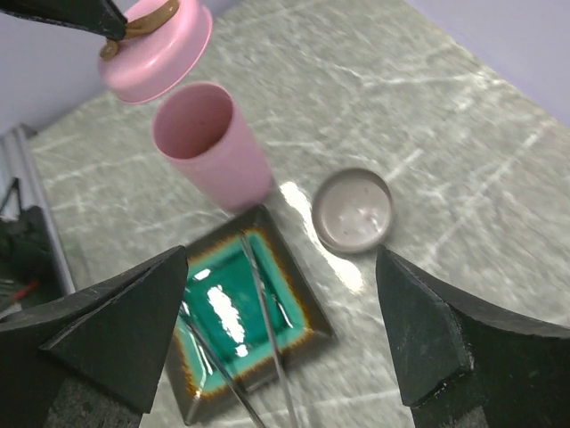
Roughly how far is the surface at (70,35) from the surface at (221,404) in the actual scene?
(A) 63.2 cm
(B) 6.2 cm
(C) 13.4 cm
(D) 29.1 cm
A
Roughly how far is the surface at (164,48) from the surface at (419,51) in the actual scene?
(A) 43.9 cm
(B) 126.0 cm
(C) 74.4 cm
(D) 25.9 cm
A
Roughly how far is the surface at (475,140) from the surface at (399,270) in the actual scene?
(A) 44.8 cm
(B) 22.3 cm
A
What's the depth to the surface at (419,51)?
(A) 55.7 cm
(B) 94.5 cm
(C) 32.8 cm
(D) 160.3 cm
A
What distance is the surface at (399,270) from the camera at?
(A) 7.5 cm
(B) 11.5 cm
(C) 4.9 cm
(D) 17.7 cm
B
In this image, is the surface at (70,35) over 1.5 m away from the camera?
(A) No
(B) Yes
A
